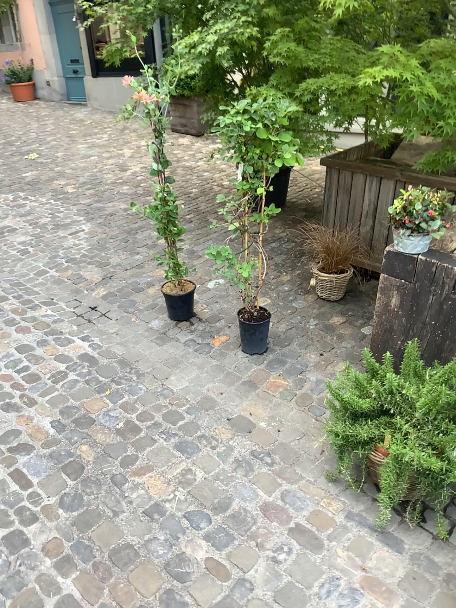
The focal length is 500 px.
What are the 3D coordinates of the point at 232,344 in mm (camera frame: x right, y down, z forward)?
(32, 262, 2818)

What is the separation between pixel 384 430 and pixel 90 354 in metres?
1.62

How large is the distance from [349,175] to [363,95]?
30.2 inches

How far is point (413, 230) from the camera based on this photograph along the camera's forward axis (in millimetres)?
1955

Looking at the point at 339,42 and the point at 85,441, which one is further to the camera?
the point at 339,42

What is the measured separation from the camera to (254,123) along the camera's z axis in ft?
7.43

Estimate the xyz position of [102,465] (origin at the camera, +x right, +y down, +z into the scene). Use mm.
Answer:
(-493, 664, 1994)

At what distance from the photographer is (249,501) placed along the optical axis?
184 centimetres

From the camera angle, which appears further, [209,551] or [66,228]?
[66,228]

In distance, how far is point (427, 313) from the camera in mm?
2029

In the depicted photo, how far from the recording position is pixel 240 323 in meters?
2.68

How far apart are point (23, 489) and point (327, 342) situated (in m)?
1.68

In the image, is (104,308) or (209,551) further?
(104,308)

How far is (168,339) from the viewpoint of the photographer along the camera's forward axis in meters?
2.87

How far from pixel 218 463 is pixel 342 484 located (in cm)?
48

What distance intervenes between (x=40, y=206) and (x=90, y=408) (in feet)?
10.5

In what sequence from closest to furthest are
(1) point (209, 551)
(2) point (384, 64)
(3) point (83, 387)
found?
(1) point (209, 551)
(2) point (384, 64)
(3) point (83, 387)

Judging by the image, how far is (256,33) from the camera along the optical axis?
3.23m

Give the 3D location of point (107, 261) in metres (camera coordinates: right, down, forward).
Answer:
(-0.92, -0.28, 3.85)

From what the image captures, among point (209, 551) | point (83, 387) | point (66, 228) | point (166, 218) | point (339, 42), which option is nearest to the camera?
point (209, 551)

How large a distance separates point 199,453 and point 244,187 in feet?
3.92

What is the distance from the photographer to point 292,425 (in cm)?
224

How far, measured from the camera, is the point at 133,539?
5.57 ft
